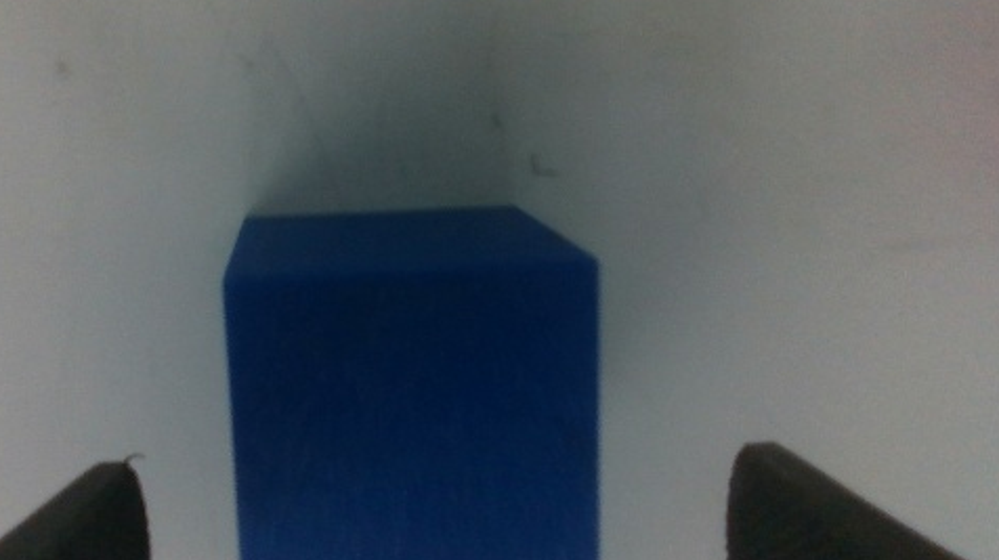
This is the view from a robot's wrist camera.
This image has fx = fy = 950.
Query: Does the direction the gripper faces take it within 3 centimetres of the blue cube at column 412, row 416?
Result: Yes
